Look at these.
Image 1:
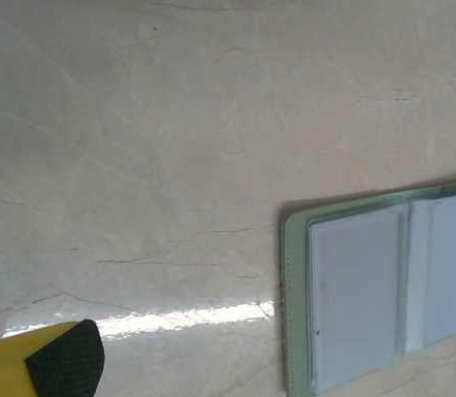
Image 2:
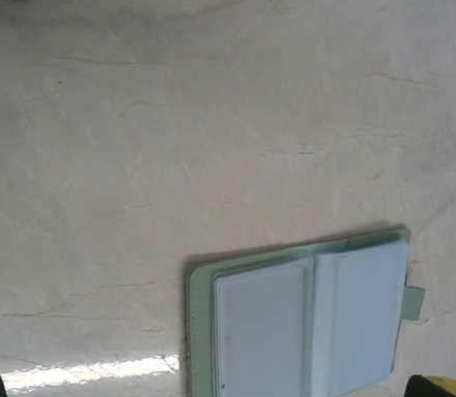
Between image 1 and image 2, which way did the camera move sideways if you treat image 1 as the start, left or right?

right

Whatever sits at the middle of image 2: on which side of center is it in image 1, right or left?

right

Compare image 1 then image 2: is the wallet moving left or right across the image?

left

